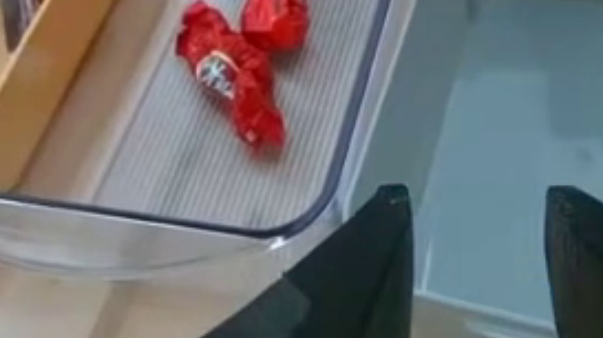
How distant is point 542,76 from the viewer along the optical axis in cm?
31.1

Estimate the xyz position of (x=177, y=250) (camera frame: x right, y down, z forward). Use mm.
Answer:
(-31, 21, 197)

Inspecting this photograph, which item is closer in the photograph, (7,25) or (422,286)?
(422,286)

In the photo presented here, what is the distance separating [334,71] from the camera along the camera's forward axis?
1.111ft

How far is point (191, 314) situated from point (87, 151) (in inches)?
3.80

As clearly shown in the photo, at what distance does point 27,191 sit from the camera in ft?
1.10

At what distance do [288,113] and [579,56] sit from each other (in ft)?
0.45

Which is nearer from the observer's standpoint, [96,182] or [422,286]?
[422,286]

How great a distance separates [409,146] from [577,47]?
0.360ft

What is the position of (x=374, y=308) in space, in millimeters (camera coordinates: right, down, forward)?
(7, 13, 71)

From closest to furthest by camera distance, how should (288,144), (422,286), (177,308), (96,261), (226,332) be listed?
(226,332) → (96,261) → (422,286) → (177,308) → (288,144)

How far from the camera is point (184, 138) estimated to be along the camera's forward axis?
0.34 metres

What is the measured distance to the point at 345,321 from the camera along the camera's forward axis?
68 millimetres

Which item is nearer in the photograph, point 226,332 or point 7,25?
point 226,332

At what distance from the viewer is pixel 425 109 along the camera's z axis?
27.9 centimetres

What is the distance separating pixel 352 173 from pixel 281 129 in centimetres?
11.2

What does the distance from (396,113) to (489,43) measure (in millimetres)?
107

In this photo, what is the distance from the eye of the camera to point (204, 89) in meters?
0.34

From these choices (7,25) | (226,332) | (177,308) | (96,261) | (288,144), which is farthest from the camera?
(7,25)

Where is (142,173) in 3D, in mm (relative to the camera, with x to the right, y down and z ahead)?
(-68, 1, 331)

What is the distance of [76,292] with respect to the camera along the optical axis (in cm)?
31.0

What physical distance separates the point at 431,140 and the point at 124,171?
0.14 m

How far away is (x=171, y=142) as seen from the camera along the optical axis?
1.103ft
